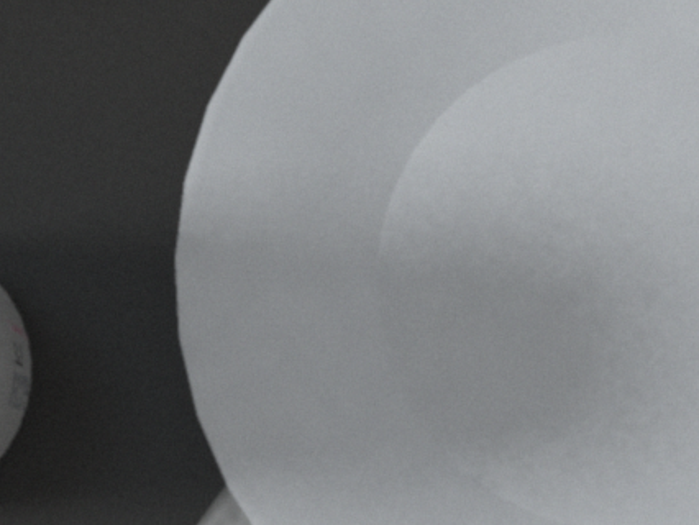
[INFO] the plate located at [627, 281] depth from viewpoint: 44.3 centimetres
[INFO] the surface at [489, 148] depth estimate: 45.1 centimetres
[INFO] real distance the plate located at [627, 281] to the surface at [603, 333]: 1.4 centimetres
[INFO] the surface at [145, 135] camera depth: 46.1 centimetres
